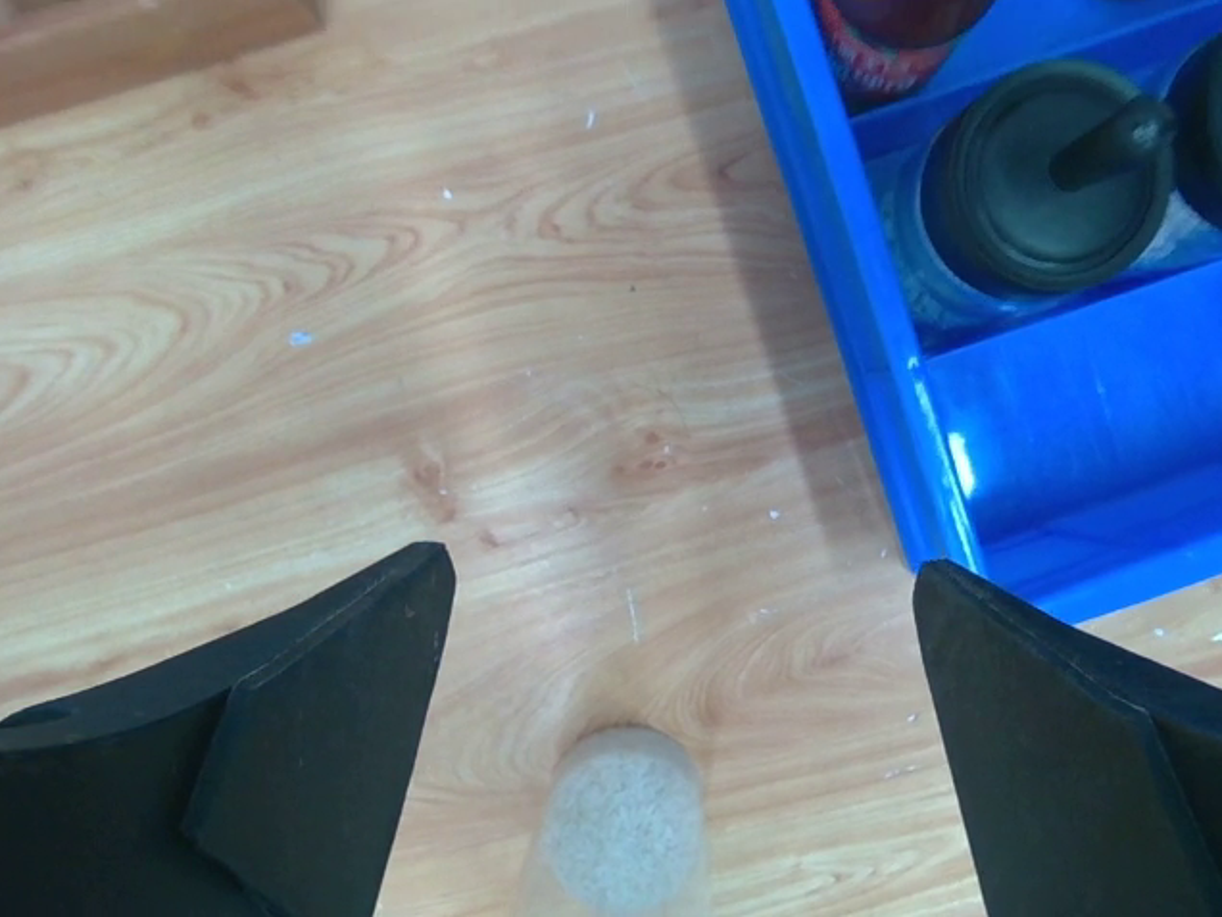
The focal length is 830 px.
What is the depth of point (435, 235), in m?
0.332
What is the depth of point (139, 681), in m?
0.085
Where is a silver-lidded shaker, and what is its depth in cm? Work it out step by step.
Position in the image: (623, 825)
Edges: (542, 820), (706, 820)
Size in pixels = 706 - 542 = 164 px
Actual size ≈ 6.2 cm
Depth = focal length × actual size / size in pixels = 830 × 6.2 / 164 = 31.4 cm
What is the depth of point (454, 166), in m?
0.331
